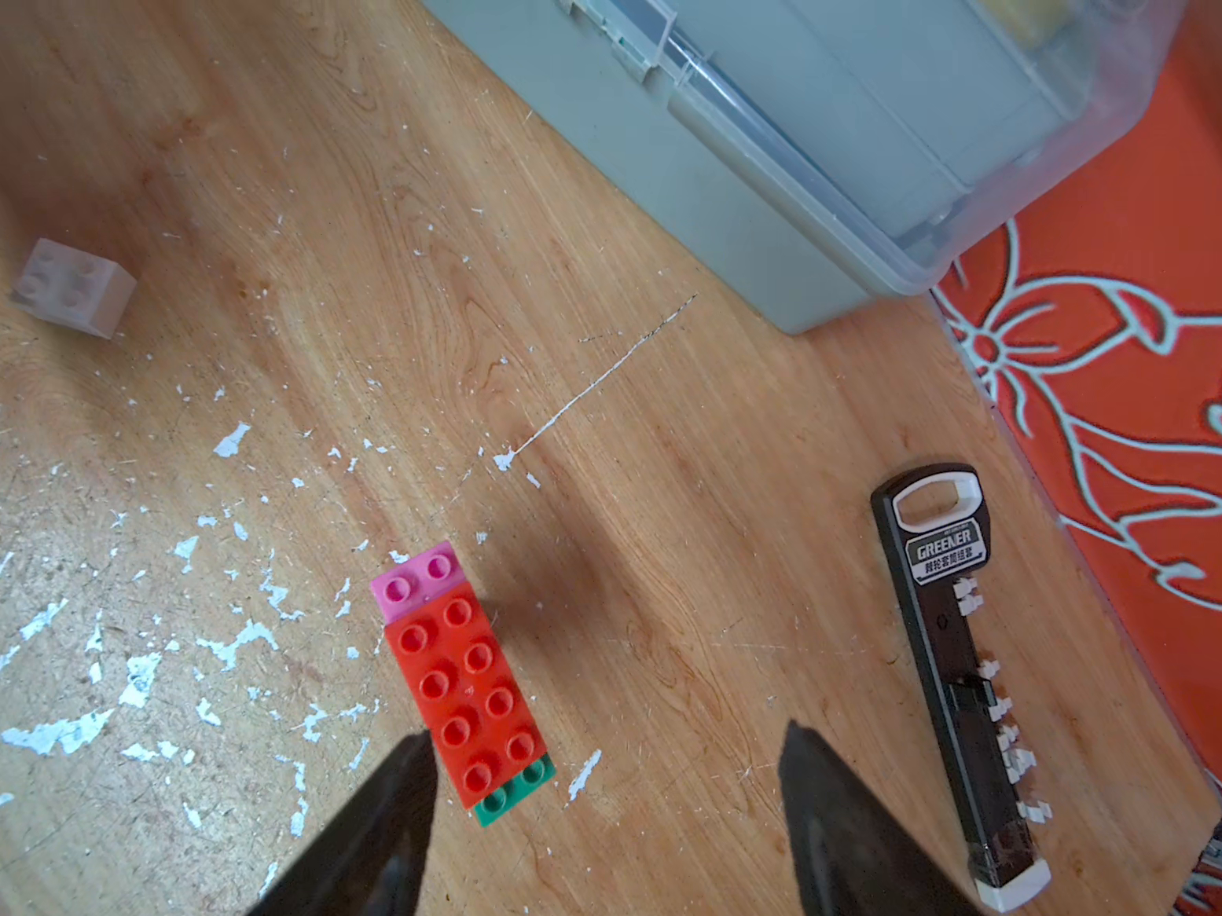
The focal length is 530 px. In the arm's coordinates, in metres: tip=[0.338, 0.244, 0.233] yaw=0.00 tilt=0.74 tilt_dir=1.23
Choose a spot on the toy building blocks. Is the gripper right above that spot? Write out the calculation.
Toy building blocks: at (466, 693)
Spot straight below the gripper: (500, 642)
Gap right in the picture ~ -0.022 m
Gap up in the picture ~ -0.005 m
Picture right, in the arm's axes = (cos(yaw), sin(yaw)) = (cos(0.00), sin(0.00)) = (1.000, 0.000)
Picture up, in the arm's axes = (-sin(yaw), cos(yaw)) = (0.000, 1.000)
Move = gap right * picture right + gap up * picture up = -0.022 * (1.000, 0.000) + (-0.005) * (0.000, 1.000) = (-0.022, -0.005) m
Target = tip + move = (0.338, 0.244) + (-0.022, -0.005) = (0.316, 0.239) m
Distance to move = sqrt((-0.022)**2 + (-0.005)**2) = 0.023 m
Lined up (within 0.02 m)? 0.023 >= 0.02, so no
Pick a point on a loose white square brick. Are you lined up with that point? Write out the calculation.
Loose white square brick: at (73, 288)
Spot straight below the gripper: (500, 642)
Gap right in the picture ~ -0.213 m
Gap up in the picture ~ 0.155 m
Picture right, in the arm's axes = (cos(yaw), sin(yaw)) = (cos(0.00), sin(0.00)) = (1.000, 0.000)
Picture up, in the arm's axes = (-sin(yaw), cos(yaw)) = (0.000, 1.000)
Move = gap right * picture right + gap up * picture up = -0.213 * (1.000, 0.000) + 0.155 * (0.000, 1.000) = (-0.213, 0.155) m
Target = tip + move = (0.338, 0.244) + (-0.213, 0.155) = (0.125, 0.399) m
Distance to move = sqrt((-0.213)**2 + 0.155**2) = 0.263 m
Lined up (within 0.02 m)? 0.263 >= 0.02, so no
